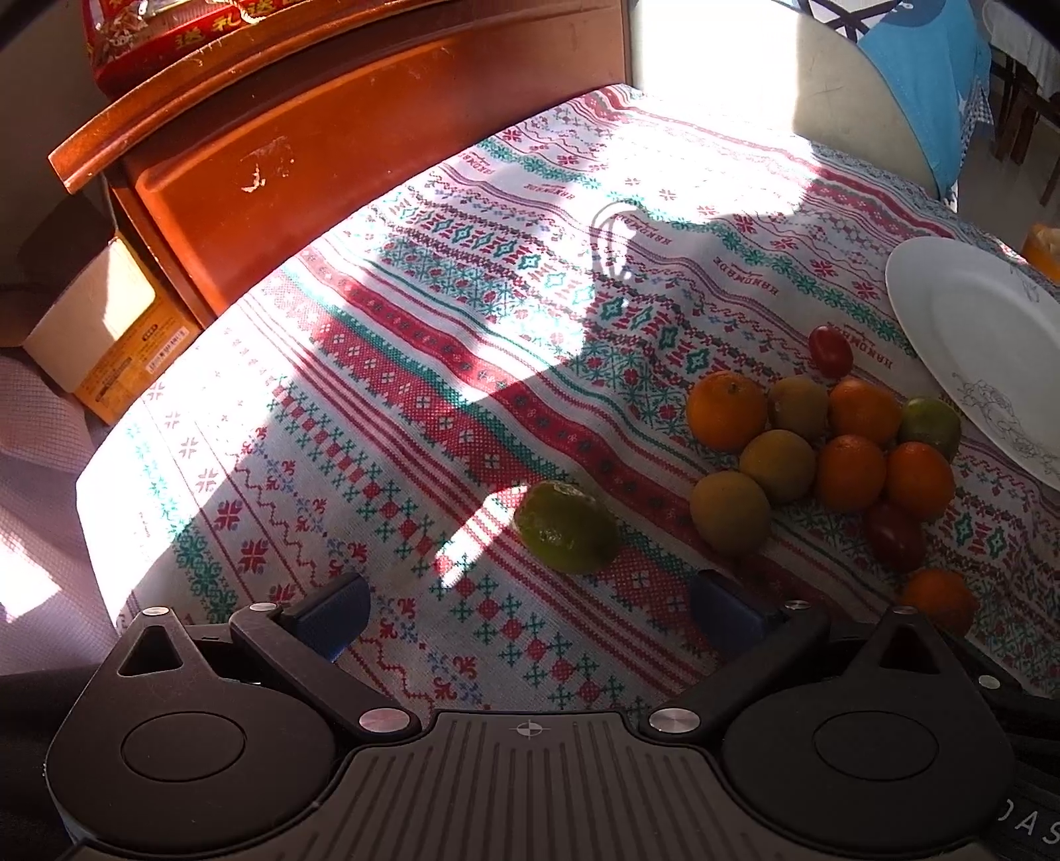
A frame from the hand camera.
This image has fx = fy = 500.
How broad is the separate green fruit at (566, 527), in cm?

The separate green fruit at (566, 527): about 3.5 centimetres.

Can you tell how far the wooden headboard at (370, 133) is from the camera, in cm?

Estimated at 26.1 centimetres.

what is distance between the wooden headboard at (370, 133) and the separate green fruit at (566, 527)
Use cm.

It comes to 28.3 centimetres.

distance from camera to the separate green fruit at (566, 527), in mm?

I'd estimate 151 millimetres.

